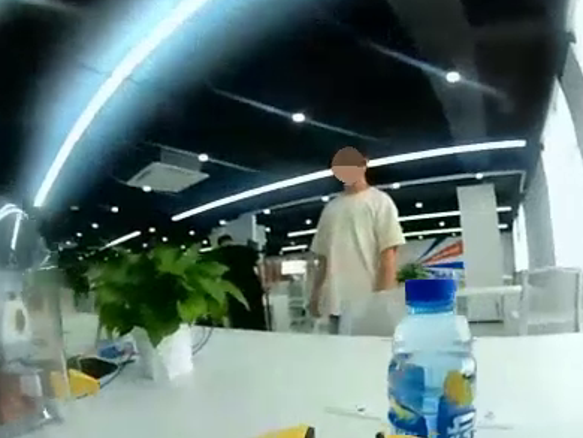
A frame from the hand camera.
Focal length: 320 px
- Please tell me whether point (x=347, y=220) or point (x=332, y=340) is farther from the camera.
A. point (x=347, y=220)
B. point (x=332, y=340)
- A
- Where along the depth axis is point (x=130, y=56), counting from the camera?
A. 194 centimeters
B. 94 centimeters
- A
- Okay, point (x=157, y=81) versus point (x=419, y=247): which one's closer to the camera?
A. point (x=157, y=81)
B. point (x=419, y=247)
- A
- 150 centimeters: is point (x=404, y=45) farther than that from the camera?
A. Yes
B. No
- A
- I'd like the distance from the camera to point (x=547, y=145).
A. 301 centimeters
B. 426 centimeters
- A
